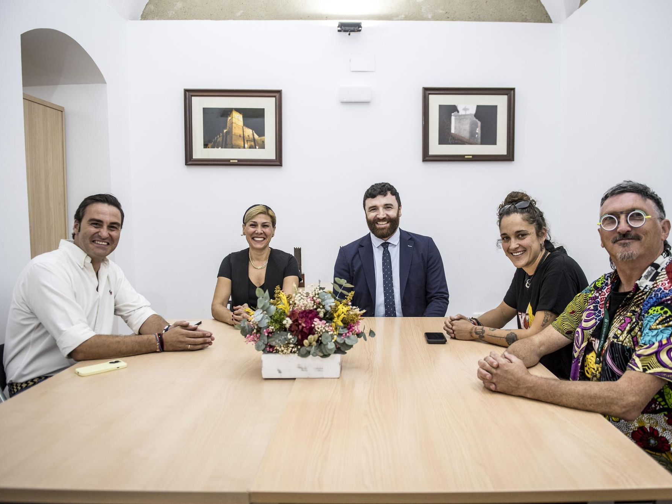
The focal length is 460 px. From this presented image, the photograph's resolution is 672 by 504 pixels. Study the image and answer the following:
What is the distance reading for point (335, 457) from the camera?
3.74 feet

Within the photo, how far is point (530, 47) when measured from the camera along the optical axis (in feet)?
12.6

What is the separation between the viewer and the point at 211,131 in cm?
393

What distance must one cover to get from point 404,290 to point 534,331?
1197 mm

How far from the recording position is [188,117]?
391cm

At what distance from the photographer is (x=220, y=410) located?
1430mm

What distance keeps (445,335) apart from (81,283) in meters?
1.80

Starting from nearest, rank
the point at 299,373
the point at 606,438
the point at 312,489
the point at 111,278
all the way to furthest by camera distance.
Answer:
1. the point at 312,489
2. the point at 606,438
3. the point at 299,373
4. the point at 111,278

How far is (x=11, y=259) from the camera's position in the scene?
2630 millimetres

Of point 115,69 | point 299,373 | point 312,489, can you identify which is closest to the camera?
point 312,489

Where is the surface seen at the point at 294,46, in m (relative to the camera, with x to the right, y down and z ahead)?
(-0.35, -1.74, 3.91)

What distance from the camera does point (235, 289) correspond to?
3.15 m

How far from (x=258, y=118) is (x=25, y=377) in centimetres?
261

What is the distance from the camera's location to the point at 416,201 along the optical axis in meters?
3.99

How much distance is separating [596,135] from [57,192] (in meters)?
4.21

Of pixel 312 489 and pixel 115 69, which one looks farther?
pixel 115 69

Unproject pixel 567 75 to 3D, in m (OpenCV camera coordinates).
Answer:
(1.94, -1.48, 3.79)

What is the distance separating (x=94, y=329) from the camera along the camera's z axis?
2373mm

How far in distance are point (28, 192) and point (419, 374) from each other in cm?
309

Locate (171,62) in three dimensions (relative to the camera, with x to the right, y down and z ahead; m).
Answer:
(-1.38, -1.60, 3.93)

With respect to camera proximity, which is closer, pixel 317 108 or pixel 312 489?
pixel 312 489

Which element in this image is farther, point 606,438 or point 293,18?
point 293,18

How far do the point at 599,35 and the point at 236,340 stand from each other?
3.36 meters
